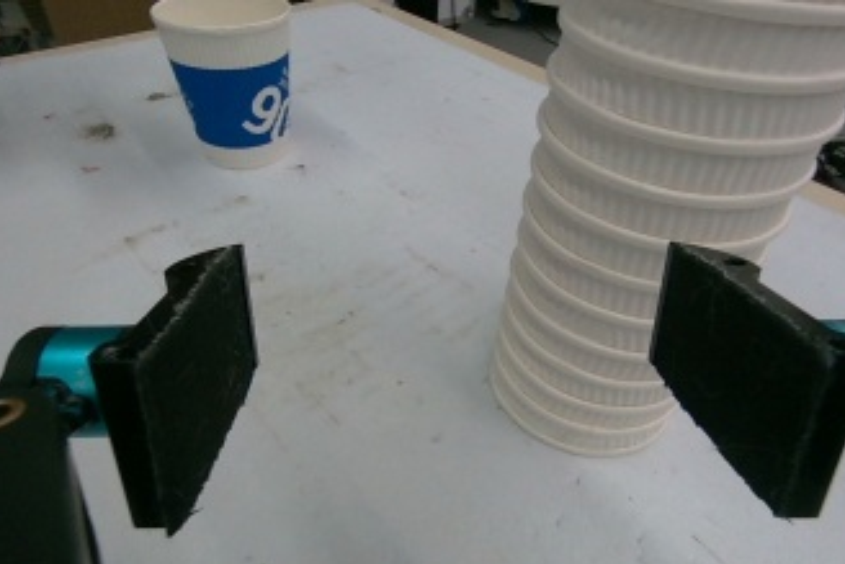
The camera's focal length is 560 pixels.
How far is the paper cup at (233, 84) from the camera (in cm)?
32.7
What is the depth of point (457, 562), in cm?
18.8
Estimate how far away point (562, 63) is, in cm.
15.3
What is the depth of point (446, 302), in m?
0.282
